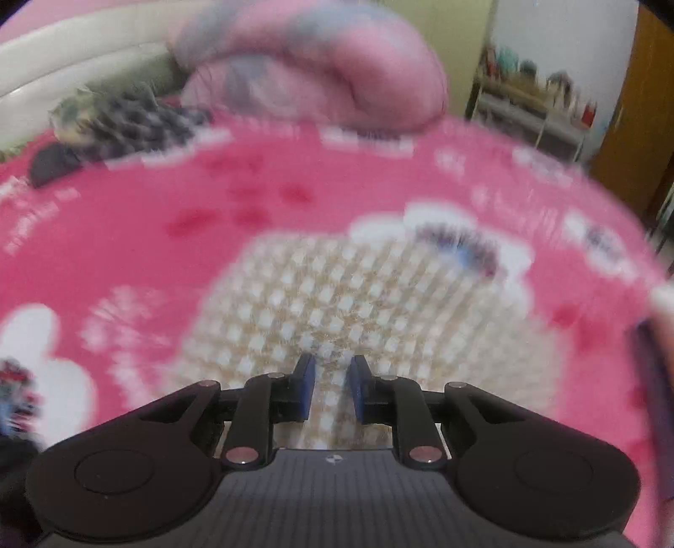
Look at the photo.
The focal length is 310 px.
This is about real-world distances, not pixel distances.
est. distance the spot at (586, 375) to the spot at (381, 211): 13.2 inches.
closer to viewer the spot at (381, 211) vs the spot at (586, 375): The spot at (586, 375).
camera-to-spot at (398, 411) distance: 2.9 inches.
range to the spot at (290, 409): 3.4 inches.
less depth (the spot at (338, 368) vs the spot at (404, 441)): The spot at (404, 441).
